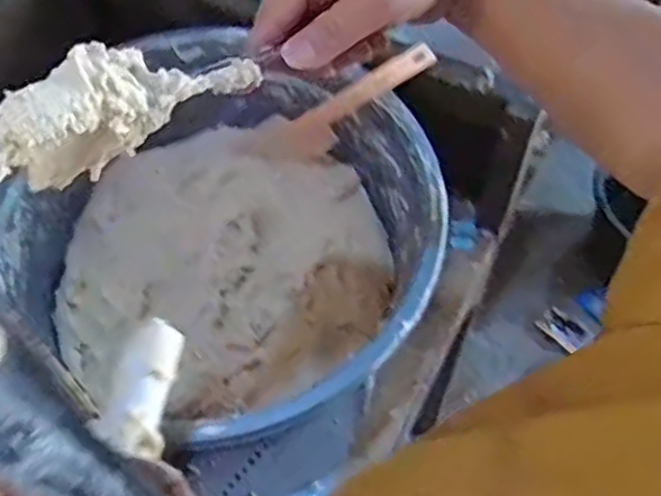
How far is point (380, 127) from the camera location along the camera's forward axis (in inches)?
26.60

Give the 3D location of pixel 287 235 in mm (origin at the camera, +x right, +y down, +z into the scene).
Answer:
(-43, -12, 712)

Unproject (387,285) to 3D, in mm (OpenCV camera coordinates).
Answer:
(55, 36, 697)

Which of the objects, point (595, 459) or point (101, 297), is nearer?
point (595, 459)

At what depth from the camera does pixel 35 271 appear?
694 mm

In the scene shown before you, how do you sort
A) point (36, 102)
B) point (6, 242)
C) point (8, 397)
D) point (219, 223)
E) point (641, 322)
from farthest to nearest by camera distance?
1. point (219, 223)
2. point (6, 242)
3. point (641, 322)
4. point (36, 102)
5. point (8, 397)

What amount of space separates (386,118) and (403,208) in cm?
8.4

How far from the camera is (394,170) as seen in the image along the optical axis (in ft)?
2.214

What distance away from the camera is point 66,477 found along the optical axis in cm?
23.7

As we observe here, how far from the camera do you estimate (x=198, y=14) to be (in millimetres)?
770

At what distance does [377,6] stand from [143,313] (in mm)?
449

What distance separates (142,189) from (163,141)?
73 millimetres

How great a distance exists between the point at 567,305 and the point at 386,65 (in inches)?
40.65

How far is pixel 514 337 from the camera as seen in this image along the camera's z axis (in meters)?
1.493

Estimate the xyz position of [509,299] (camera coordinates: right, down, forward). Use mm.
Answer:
(376, 109, 1522)

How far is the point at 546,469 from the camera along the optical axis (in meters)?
0.298

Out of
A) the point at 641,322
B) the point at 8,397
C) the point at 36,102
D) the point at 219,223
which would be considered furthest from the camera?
the point at 219,223

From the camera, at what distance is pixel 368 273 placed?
2.288 feet

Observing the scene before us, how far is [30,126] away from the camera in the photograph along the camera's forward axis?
28.1 centimetres

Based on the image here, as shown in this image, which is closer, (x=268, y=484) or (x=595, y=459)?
(x=595, y=459)

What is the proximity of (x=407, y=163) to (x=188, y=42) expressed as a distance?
265 mm

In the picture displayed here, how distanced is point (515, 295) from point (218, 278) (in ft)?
3.153
